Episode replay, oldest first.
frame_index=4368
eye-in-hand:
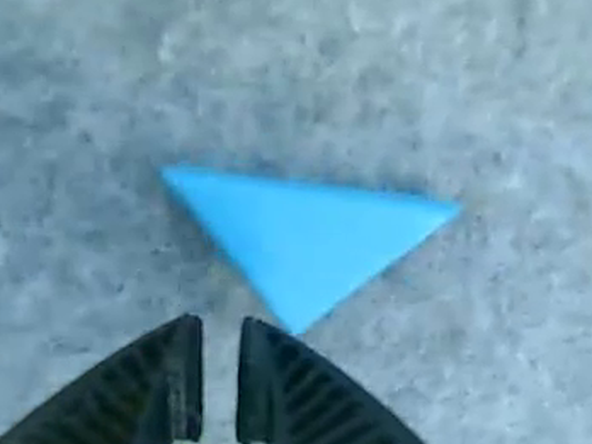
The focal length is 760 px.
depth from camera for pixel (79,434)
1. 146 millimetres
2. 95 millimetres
2.
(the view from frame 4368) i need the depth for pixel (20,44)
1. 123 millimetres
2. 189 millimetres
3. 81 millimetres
1.
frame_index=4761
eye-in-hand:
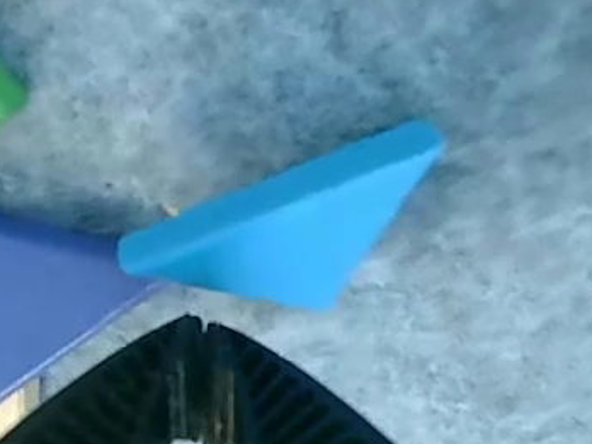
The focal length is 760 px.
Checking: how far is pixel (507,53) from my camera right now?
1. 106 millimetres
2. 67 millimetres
1.
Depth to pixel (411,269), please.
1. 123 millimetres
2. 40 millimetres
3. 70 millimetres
1.
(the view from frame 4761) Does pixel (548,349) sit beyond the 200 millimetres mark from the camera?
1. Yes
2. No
2.
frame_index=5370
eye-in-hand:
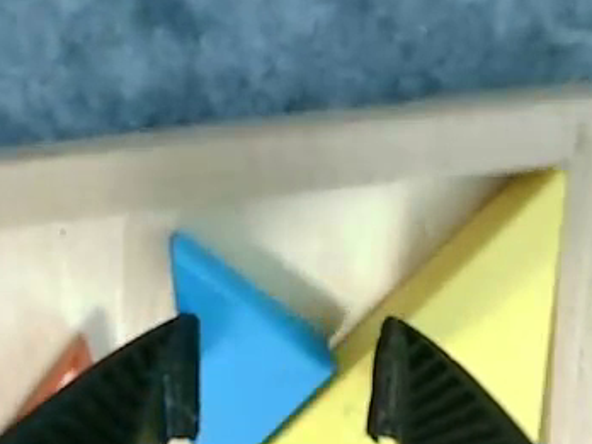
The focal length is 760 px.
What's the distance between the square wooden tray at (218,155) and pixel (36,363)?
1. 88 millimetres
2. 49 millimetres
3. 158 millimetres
2.
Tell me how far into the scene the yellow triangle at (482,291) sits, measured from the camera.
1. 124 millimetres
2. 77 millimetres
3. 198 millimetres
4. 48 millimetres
1.
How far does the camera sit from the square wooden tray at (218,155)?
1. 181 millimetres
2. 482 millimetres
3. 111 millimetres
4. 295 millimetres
3.
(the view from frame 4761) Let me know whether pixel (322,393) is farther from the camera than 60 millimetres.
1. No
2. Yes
2.
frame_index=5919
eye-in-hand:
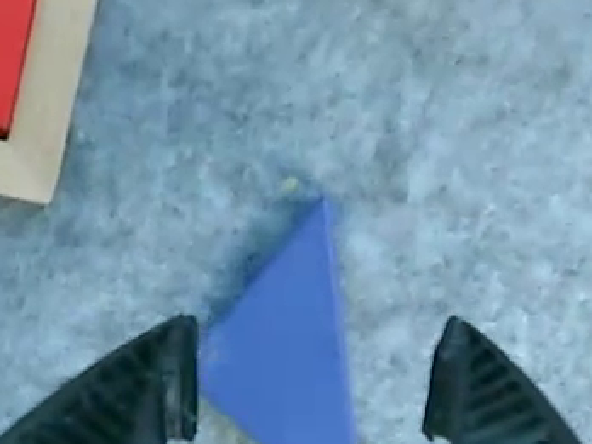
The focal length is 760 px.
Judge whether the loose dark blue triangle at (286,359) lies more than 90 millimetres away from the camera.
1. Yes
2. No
1.
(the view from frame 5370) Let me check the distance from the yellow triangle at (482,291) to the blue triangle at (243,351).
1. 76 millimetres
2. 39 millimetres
2.
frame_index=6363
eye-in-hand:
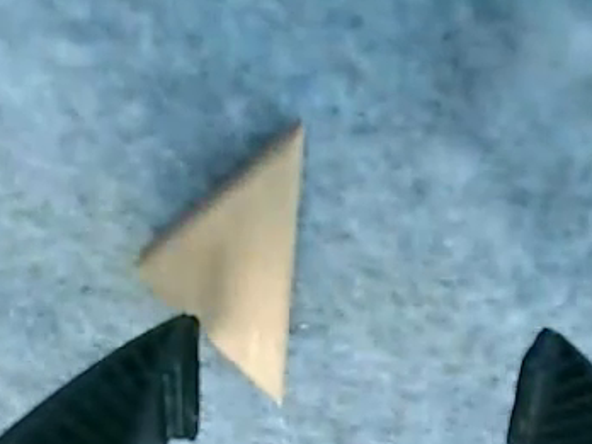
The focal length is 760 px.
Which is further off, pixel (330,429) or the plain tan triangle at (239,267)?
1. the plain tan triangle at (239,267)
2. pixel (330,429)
2.
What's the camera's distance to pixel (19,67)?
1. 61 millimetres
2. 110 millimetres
2.
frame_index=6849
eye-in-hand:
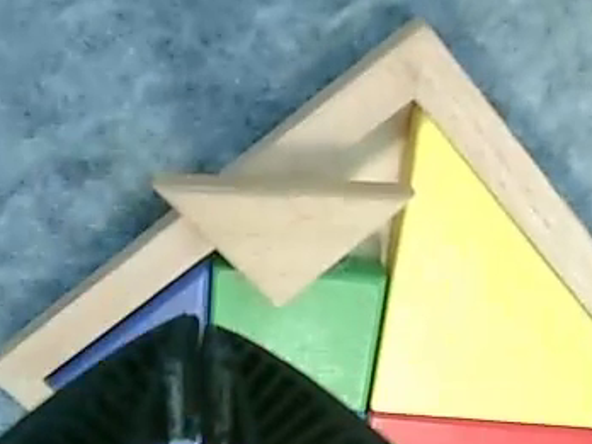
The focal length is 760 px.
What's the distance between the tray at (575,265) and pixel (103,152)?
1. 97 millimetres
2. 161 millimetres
1.
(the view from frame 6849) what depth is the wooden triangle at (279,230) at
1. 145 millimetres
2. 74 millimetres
1.
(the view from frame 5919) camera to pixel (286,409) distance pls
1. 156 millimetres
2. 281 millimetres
1.
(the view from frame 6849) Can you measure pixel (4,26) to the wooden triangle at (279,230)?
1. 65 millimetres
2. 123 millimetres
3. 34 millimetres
1.
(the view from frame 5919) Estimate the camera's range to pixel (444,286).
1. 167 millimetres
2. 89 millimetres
1.
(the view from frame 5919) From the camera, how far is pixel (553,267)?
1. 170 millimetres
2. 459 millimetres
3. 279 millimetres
1.
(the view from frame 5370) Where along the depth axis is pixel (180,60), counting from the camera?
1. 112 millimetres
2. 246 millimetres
1.
